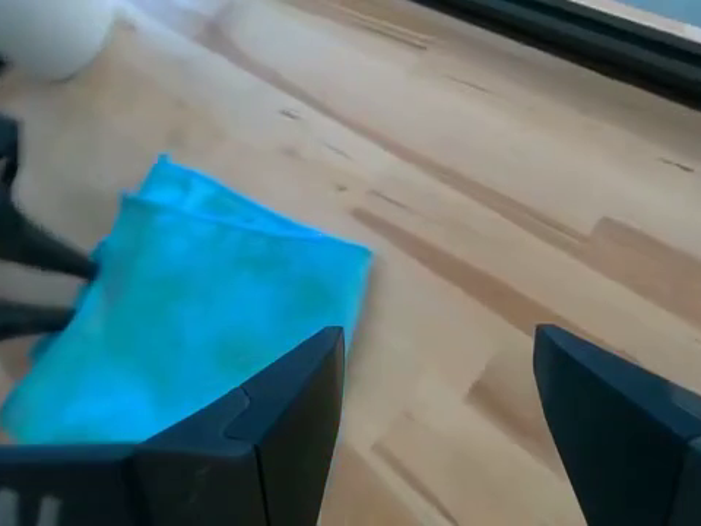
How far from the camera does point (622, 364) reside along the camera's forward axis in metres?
0.078

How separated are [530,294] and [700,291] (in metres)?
0.074

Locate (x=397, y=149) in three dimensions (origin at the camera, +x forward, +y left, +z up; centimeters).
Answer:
(28.1, -2.9, 6.7)

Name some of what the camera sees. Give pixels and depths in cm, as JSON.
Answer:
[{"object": "blue towel", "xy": [202, 316], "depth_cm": 29.7}]

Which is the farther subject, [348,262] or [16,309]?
[16,309]

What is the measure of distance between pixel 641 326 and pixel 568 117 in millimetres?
117

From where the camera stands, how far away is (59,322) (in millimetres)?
327

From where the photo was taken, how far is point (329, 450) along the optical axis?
0.299ft

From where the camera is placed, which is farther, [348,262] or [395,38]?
[395,38]

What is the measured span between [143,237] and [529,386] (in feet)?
0.866

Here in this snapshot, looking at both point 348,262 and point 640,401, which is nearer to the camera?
point 640,401

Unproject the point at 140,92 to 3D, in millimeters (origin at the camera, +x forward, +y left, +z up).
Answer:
(387, 163, 133)

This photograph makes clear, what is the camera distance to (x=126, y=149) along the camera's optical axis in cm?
37.2

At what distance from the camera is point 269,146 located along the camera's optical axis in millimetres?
319

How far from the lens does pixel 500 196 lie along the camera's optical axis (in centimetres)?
24.7

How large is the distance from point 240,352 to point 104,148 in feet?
0.705

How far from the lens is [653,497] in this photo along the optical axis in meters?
0.060

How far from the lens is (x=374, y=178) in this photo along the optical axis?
0.281 metres
